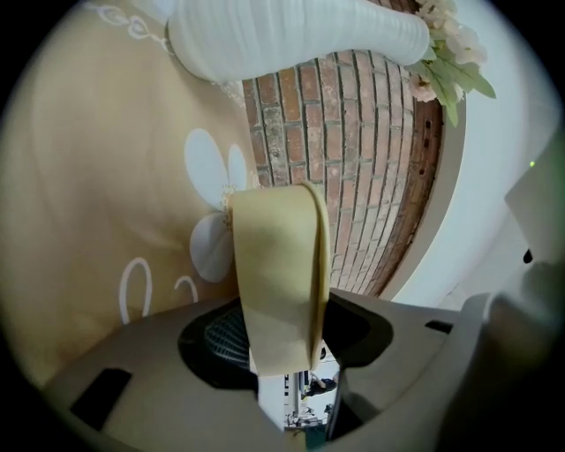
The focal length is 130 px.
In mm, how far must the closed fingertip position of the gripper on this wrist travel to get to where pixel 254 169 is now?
236

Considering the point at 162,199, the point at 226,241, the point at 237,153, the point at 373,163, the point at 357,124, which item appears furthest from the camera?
the point at 373,163

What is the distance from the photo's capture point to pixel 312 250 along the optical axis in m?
0.069

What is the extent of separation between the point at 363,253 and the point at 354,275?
19.5 cm

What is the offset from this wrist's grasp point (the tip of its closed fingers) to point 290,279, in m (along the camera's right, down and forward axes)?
(-0.004, -0.024, -0.041)

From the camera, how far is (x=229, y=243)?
136 mm

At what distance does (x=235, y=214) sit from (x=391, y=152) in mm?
565

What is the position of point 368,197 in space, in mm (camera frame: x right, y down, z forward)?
(330, -106, 461)

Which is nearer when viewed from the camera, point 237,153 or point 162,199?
point 162,199

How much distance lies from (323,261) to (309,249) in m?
0.010

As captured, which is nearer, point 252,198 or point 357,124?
point 252,198

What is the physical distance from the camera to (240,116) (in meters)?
0.186

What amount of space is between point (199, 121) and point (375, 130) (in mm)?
496

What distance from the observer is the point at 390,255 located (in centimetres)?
64.4

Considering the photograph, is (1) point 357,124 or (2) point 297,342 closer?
(2) point 297,342

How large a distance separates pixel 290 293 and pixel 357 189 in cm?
49.1

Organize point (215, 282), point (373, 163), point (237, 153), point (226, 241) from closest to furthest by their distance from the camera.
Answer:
point (215, 282) < point (226, 241) < point (237, 153) < point (373, 163)

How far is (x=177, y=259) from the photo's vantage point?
69 mm

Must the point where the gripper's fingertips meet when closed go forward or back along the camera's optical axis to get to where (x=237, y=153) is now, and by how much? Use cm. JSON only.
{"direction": "forward", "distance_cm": 6.7}

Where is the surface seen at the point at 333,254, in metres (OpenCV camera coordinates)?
(0.245, 0.148, 0.625)

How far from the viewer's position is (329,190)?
0.450 metres

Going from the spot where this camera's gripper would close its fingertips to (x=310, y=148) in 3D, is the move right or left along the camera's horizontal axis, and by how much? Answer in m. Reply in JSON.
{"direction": "right", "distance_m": 0.075}

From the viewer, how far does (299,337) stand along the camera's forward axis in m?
0.071

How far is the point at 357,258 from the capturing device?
0.646 meters

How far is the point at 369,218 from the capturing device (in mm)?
512

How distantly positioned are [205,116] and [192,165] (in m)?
0.058

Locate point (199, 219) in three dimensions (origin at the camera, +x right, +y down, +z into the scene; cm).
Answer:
(-6.5, -0.4, 9.5)
